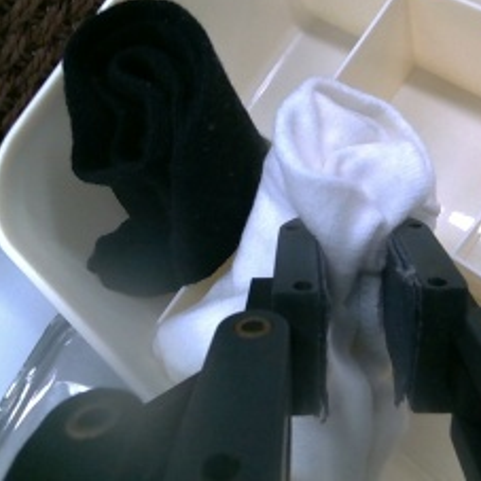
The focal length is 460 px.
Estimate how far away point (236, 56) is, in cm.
18.1
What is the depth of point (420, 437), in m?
0.152
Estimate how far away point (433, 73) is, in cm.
17.8
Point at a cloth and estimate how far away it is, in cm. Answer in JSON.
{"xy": [170, 147], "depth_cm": 11.8}
